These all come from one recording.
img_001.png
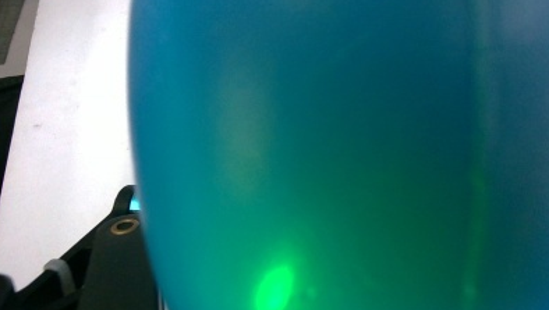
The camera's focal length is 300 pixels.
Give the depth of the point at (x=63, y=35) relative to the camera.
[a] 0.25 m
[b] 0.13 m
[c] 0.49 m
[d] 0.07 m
[a]
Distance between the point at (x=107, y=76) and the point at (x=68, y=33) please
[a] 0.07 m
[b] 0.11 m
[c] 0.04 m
[a]
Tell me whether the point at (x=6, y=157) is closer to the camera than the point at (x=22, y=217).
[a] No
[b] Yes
[a]
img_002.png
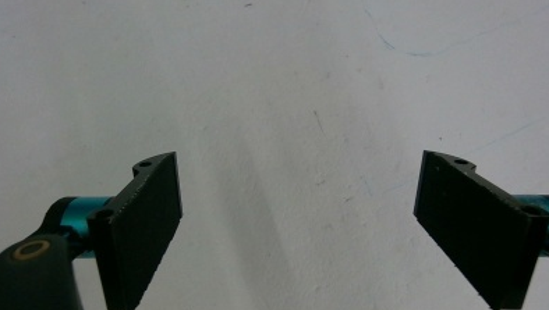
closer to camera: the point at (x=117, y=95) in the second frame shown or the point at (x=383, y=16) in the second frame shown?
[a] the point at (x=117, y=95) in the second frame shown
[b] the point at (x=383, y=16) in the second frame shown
[a]
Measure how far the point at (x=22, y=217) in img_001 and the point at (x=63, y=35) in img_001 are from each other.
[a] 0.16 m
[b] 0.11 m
[a]
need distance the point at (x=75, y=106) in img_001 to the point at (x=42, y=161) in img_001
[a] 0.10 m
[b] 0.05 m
[b]
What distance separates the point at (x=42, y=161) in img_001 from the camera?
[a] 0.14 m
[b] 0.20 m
[b]
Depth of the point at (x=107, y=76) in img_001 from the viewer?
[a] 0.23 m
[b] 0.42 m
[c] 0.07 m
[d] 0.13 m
[a]
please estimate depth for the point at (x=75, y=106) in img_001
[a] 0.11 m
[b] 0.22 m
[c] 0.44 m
[b]
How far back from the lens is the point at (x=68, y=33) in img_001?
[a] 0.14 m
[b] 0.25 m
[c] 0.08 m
[b]
